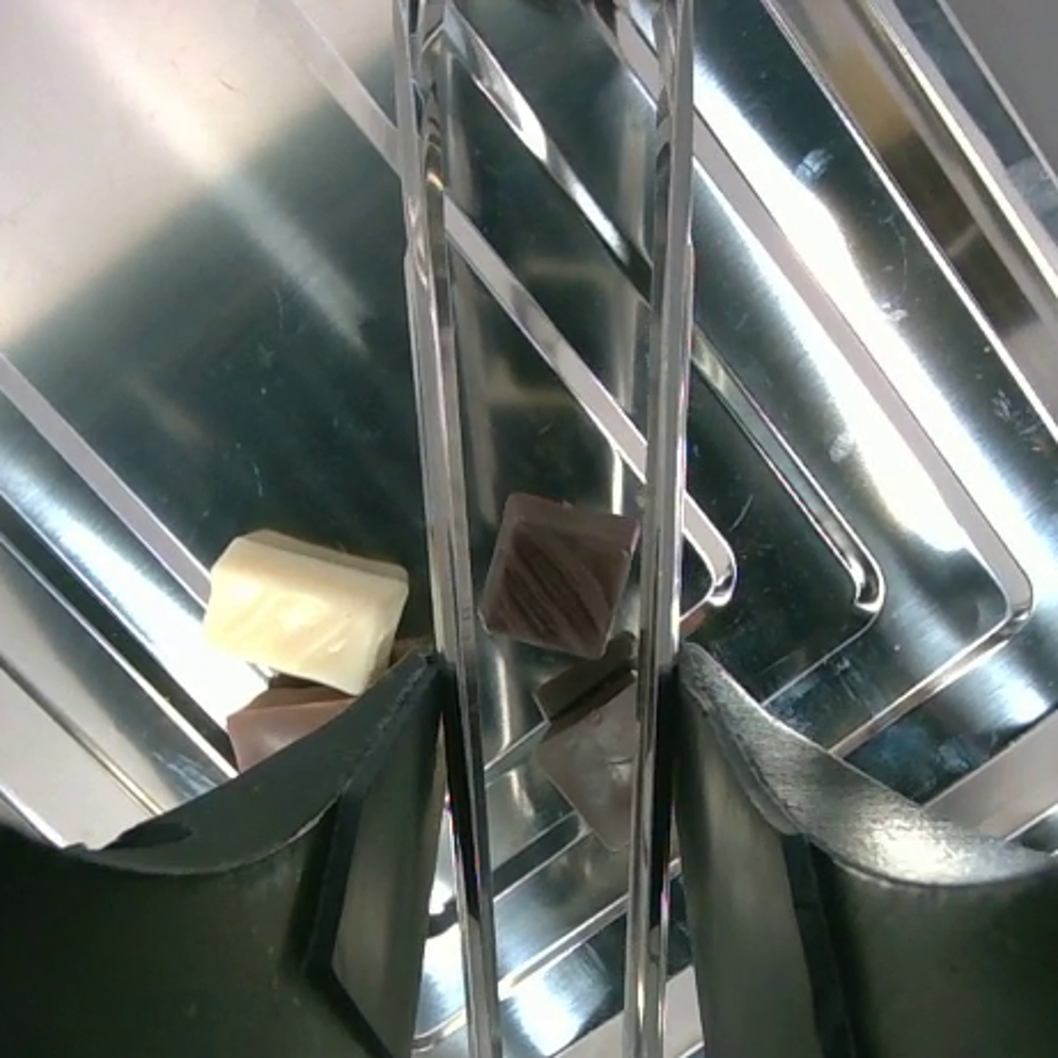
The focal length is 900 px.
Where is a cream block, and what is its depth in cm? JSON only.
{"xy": [301, 609], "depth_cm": 16.7}
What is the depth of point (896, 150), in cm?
16.1
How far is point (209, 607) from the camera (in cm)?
16.8
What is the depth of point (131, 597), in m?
0.18
